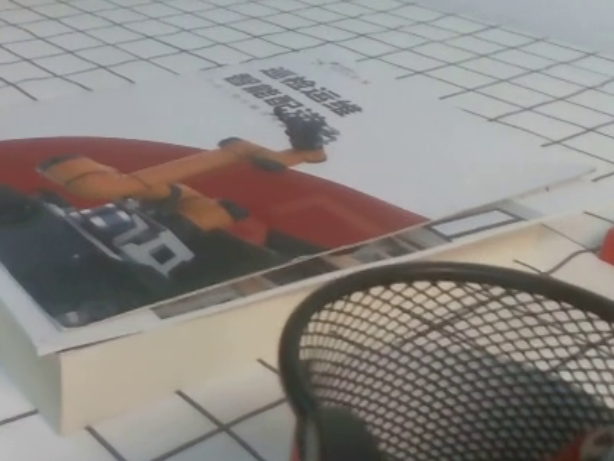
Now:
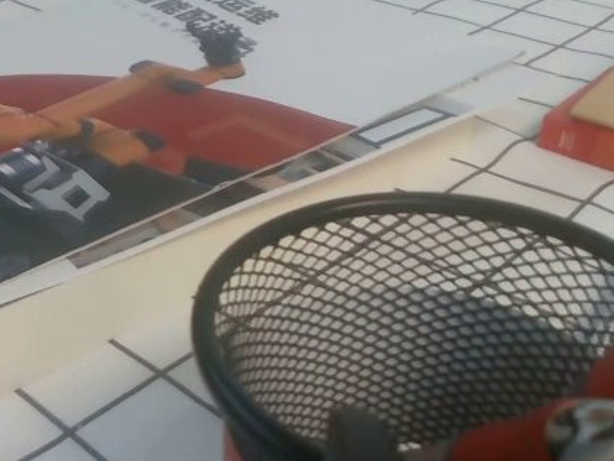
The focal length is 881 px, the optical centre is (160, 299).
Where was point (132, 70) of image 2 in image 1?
[221, 145]
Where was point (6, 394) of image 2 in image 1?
[77, 430]
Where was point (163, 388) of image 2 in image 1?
[224, 441]
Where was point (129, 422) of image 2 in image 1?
out of view
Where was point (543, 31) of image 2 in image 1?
[611, 152]
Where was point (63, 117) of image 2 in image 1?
[154, 181]
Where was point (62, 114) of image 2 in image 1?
[153, 178]
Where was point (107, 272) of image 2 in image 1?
[185, 327]
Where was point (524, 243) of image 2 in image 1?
[594, 341]
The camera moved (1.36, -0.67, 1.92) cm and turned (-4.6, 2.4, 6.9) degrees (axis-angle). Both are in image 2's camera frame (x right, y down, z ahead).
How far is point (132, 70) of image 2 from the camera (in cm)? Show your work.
Same point in image 1: (221, 145)
Lens distortion: small
With the camera's turn undone = (221, 145) rotated by (4.6, -2.4, -6.9) degrees = (161, 67)
Parallax in x = 161 - 132 = 29 px
Pixels from centre = 161 - 160 = 1 px
Depth = (focal length · move right - pixels from centre · move ahead) / parallax = (881 · 1.36 - 1 · 1.92) / 29 = (1198.16 - 1.92) / 29 = 1196.24 / 29 = 41.2 cm
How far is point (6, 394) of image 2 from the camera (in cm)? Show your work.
Same point in image 1: (77, 430)
Lens distortion: small
With the camera's turn undone = (77, 430) rotated by (4.6, -2.4, -6.9) degrees = (53, 370)
Parallax in x = 53 - 6 = 47 px
Pixels from centre = 53 - 160 = -107 px
Depth = (focal length · move right - pixels from centre · move ahead) / parallax = (881 · 1.36 - (-107) · 1.92) / 47 = (1198.16 - (-205.44)) / 47 = 1403.6 / 47 = 29.9 cm
